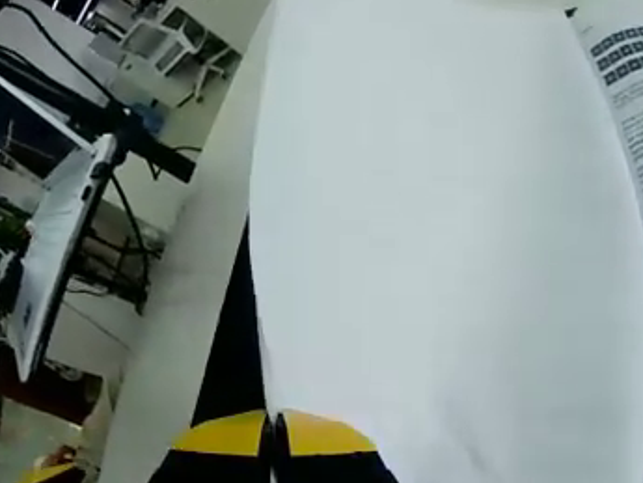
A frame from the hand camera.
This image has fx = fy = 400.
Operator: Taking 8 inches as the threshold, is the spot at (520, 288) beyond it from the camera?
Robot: Nope.
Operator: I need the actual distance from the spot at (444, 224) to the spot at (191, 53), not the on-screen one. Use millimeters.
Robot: It comes to 2988 millimeters.
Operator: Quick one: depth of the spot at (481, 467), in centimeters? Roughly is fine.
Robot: The depth is 13 centimeters.
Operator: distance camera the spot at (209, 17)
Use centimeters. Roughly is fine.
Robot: Approximately 230 centimeters.
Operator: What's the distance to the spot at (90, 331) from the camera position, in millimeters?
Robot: 1396 millimeters or so.
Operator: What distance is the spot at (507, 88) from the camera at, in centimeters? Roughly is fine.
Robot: It's roughly 21 centimeters from the lens.
